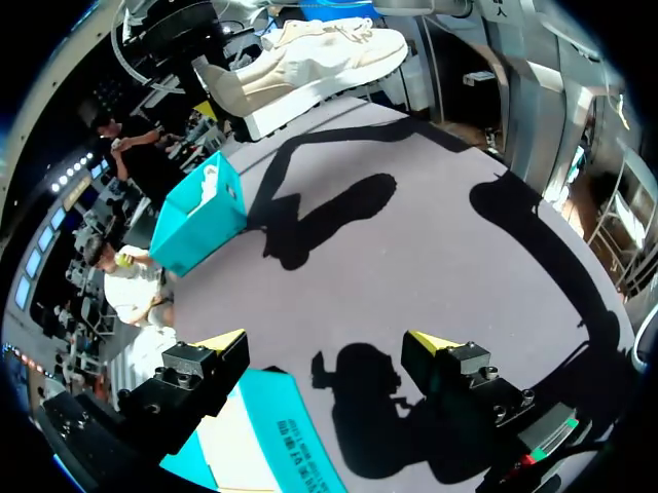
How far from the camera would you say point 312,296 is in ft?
1.289

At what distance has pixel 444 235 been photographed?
1.167ft

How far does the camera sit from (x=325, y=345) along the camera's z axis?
334 millimetres

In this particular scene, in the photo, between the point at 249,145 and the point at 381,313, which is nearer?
the point at 381,313

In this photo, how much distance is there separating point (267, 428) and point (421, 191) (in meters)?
0.497

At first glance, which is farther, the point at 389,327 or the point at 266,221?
the point at 266,221

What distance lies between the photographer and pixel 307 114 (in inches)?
36.41

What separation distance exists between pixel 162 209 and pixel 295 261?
61.6 cm

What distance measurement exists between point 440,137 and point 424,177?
19.7 cm

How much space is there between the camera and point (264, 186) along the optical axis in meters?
0.664

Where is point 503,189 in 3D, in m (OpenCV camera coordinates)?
(0.389, -0.137, 0.348)

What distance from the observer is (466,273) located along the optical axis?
306 millimetres

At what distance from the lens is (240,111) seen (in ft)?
0.628

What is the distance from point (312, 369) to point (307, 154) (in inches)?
24.79

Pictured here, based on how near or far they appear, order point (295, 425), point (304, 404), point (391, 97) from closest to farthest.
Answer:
point (295, 425), point (304, 404), point (391, 97)

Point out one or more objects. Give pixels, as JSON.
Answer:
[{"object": "shoe", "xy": [309, 61]}]

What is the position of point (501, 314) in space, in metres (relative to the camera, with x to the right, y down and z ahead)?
(0.271, 0.099, 0.247)

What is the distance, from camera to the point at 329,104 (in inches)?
36.24
